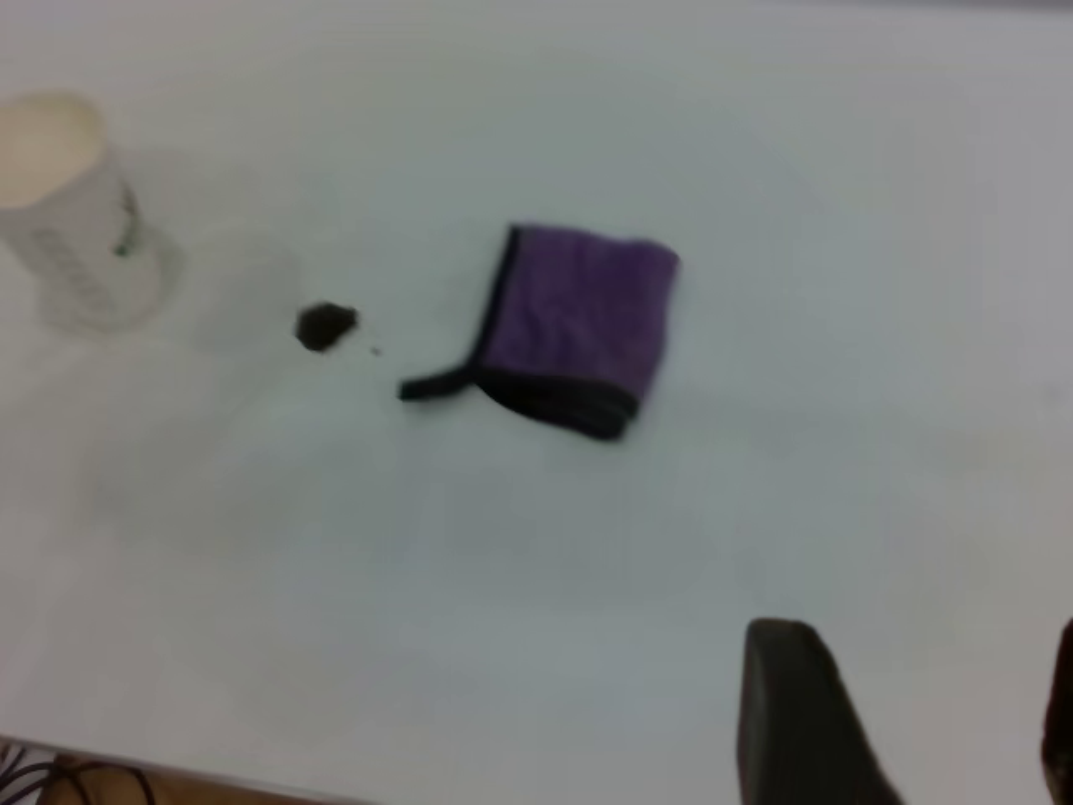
I'm curious, is the stain narrower than 20 mm? Return a boolean.
Answer: False
If the rag at (579, 327) marks the destination, how far should the stain at (324, 324) travel left/right, up/down and forward/back as the camera sees it? No need to be exact.
Answer: Right 153 mm; down 5 mm; back 36 mm
